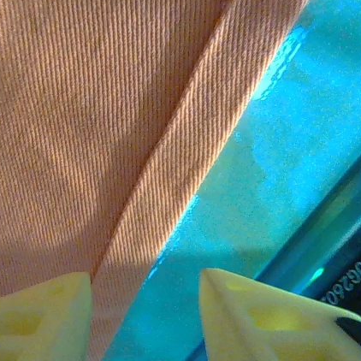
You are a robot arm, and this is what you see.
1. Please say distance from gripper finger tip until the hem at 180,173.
approx. 0.036 m
